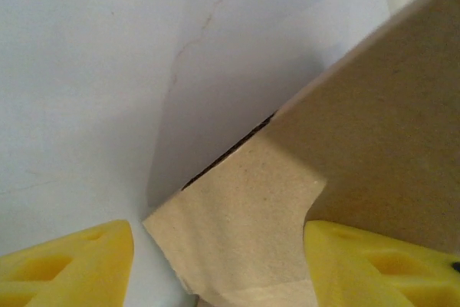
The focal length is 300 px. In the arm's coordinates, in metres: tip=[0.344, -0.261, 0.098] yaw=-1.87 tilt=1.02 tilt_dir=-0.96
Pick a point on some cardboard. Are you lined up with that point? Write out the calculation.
Cardboard: at (366, 140)
Spot straight below the gripper: (106, 227)
Gap right in the image ≈ 0.002 m
Gap up in the image ≈ 0.023 m
Image right, in the arm's axes = (cos(yaw), sin(yaw)) = (cos(-1.87), sin(-1.87)) = (-0.295, -0.956)
Image up, in the arm's axes = (-sin(yaw), cos(yaw)) = (0.956, -0.295)
Move = gap right × image right + gap up × image up = 0.002 × (-0.295, -0.956) + 0.023 × (0.956, -0.295) = (0.021, -0.009) m
New position = tip + move = (0.344, -0.261) + (0.021, -0.009) = (0.365, -0.270) m
Length of the move = √(0.021² + (-0.009)²) = 0.023 m
Lined up (within 0.02 m)? 0.023 ≥ 0.02, so no
